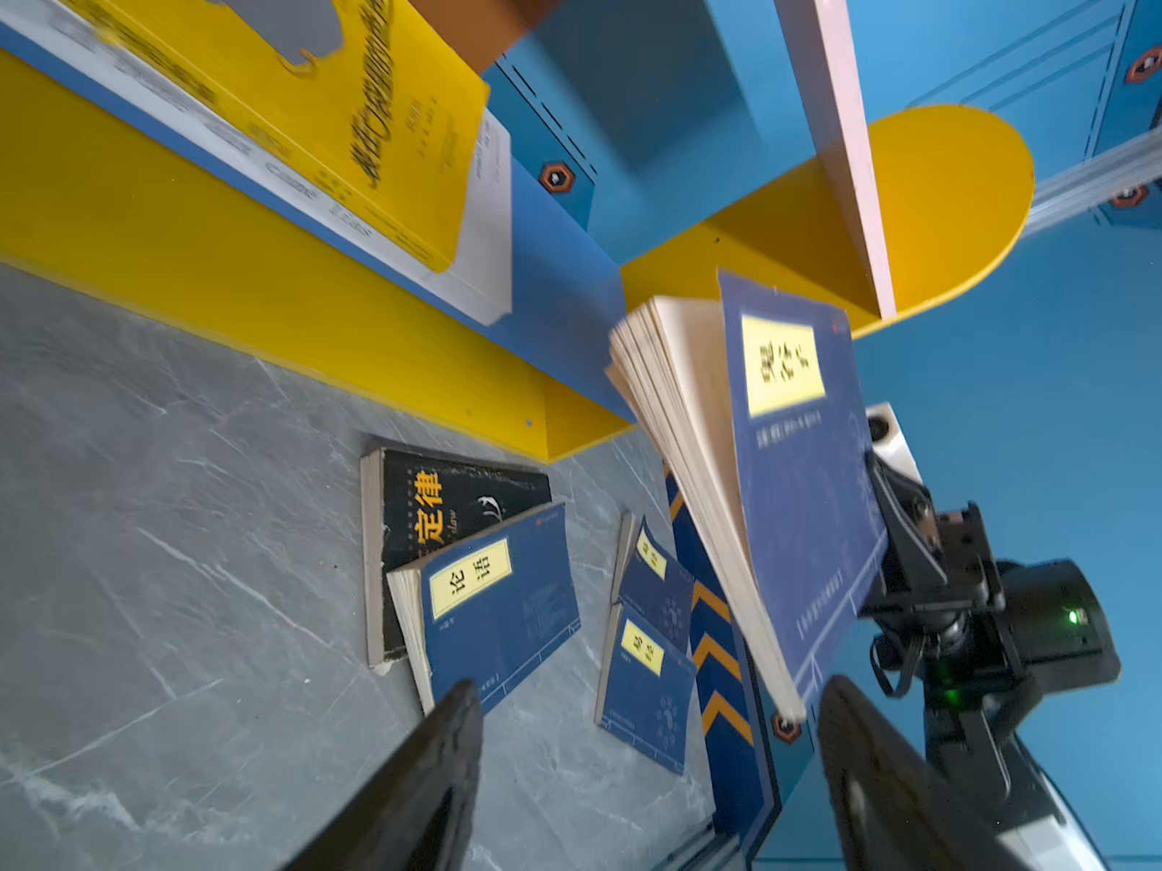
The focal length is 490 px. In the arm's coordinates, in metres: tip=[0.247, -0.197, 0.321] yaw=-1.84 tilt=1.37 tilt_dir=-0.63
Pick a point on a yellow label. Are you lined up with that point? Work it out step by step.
Yellow label: pixel (781, 346)
Where the gripper would land, going straight down: (19, 805)
Offset right in the picture ≈ 0.050 m
Offset up in the picture ≈ 0.128 m
Picture right, in the arm's axes = (cos(yaw), sin(yaw)) = (cos(-1.84), sin(-1.84)) = (-0.266, -0.964)
Picture up, in the arm's axes = (-sin(yaw), cos(yaw)) = (0.964, -0.266)
Move = offset right × picture right + offset up × picture up = 0.050 × (-0.266, -0.964) + 0.128 × (0.964, -0.266) = (0.110, -0.082) m
Target = tip + move = (0.247, -0.197) + (0.110, -0.082) = (0.357, -0.279) m
Distance to move = √(0.110² + (-0.082)²) = 0.137 m
Lined up (within 0.02 m)? 0.137 ≥ 0.02, so no
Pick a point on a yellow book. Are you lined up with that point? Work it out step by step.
Yellow book: pixel (335, 80)
Where the gripper would land, going straight down: (19, 805)
Offset right in the picture ≈ -0.096 m (measured in the arm's xy plane; from this camera angle, the point appears right of the landing spot)
Offset up in the picture ≈ 0.263 m
Picture right, in the arm's axes = (cos(yaw), sin(yaw)) = (cos(-1.84), sin(-1.84)) = (-0.266, -0.964)
Picture up, in the arm's axes = (-sin(yaw), cos(yaw)) = (0.964, -0.266)
Move = offset right × picture right + offset up × picture up = -0.096 × (-0.266, -0.964) + 0.263 × (0.964, -0.266) = (0.279, 0.023) m
Target = tip + move = (0.247, -0.197) + (0.279, 0.023) = (0.526, -0.174) m
Distance to move = √(0.279² + 0.023²) = 0.280 m
Lined up (within 0.02 m)? 0.280 ≥ 0.02, so no
